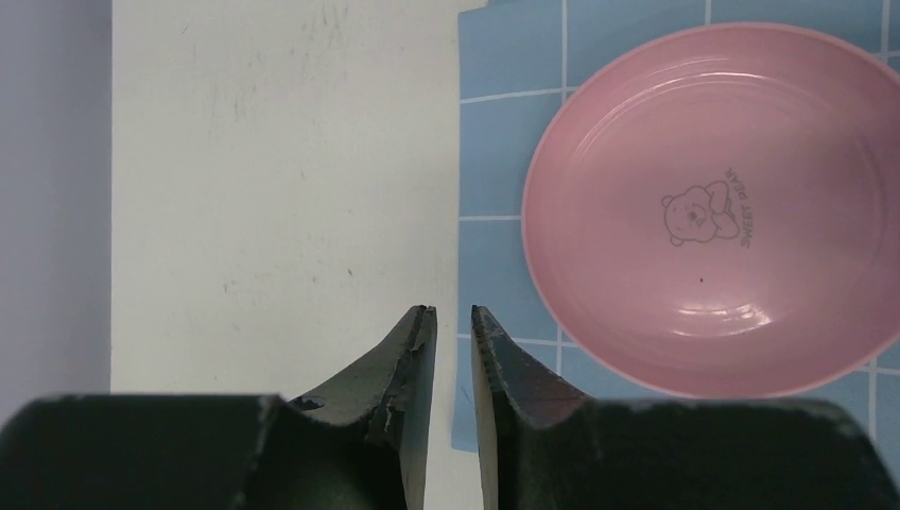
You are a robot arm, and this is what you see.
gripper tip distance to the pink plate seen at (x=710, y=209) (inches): 7.4
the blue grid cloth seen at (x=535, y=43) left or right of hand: right
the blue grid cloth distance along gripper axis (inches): 8.9
